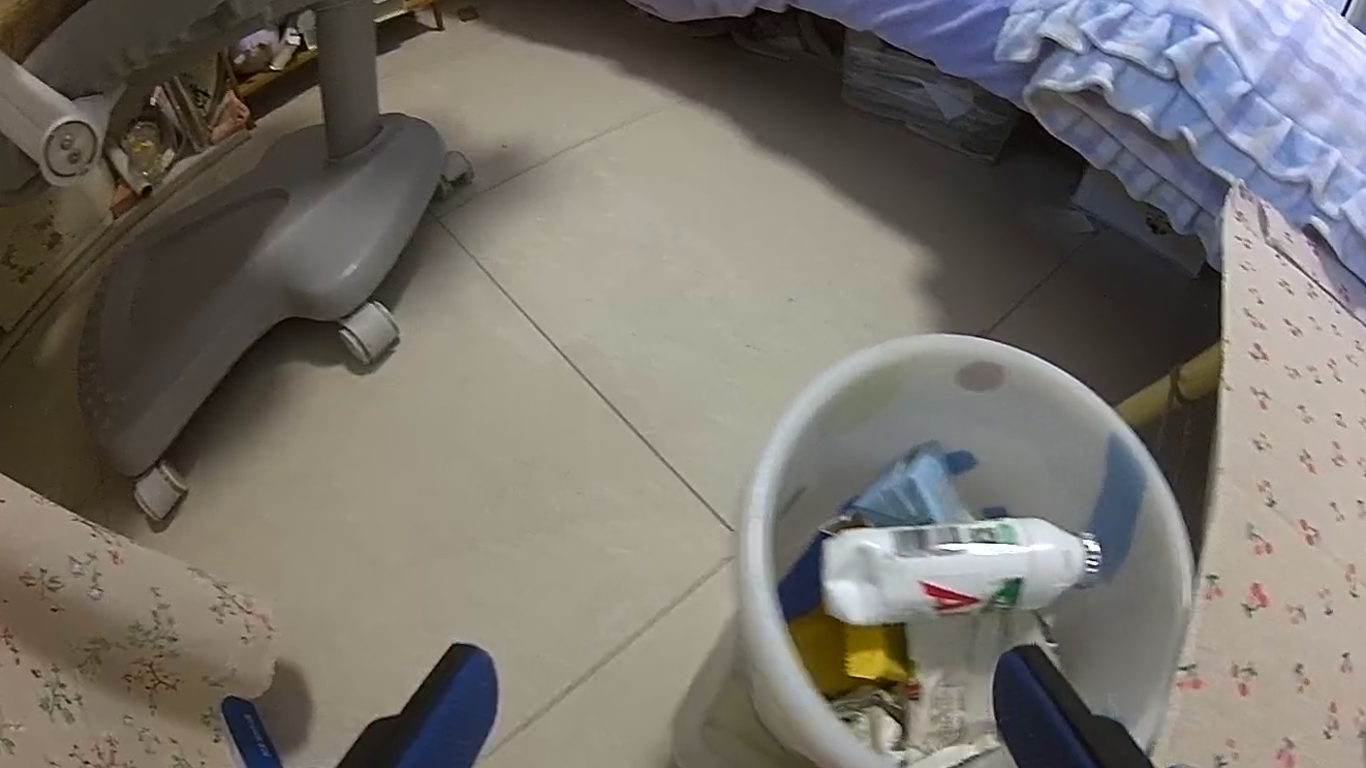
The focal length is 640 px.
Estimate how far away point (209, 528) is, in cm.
49.4
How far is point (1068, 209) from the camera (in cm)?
80.0
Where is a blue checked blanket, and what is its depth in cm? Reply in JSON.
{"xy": [1185, 68], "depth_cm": 31.8}
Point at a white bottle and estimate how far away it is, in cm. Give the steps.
Position in the image: (881, 577)
Endpoints: (959, 524), (964, 613)
Span in the image = √((964 − 959)² + (613 − 524)²) = 89 px
Real span ≈ 3.5 cm
Depth = focal length × real span ÷ span in the image = 640 × 3.5 ÷ 89 = 25.2 cm
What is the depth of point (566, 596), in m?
0.502
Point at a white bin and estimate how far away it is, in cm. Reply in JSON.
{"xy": [1054, 451], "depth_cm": 26.9}
